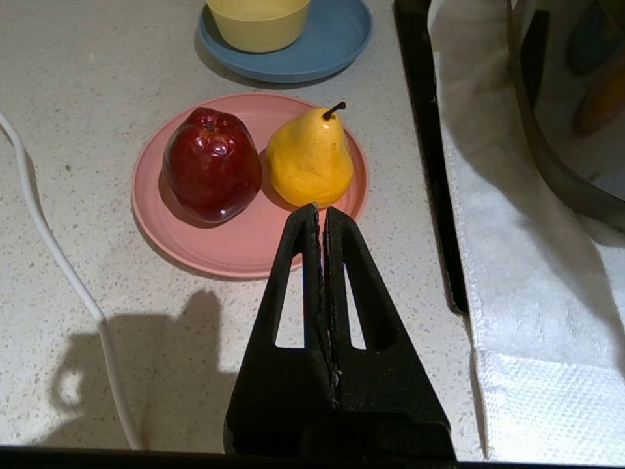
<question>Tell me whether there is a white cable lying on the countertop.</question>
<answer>Yes, there is.</answer>
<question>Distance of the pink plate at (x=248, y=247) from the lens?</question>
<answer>The distance from the camera to the pink plate at (x=248, y=247) is 32.1 cm.</answer>
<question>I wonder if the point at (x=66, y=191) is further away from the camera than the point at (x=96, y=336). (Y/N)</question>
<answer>Y.</answer>
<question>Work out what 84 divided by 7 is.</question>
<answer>84 divided by 7 is 12.</answer>
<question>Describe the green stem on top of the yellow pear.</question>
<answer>The stem on the yellow pear is dark brown or black, not green.</answer>
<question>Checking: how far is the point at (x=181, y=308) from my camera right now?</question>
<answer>The depth of the point at (x=181, y=308) is 29.5 cm.</answer>
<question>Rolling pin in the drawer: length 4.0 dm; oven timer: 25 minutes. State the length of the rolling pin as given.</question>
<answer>4.0 dm</answer>
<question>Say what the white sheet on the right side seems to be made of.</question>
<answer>It seems to be made of paper, like a paper towel.</answer>
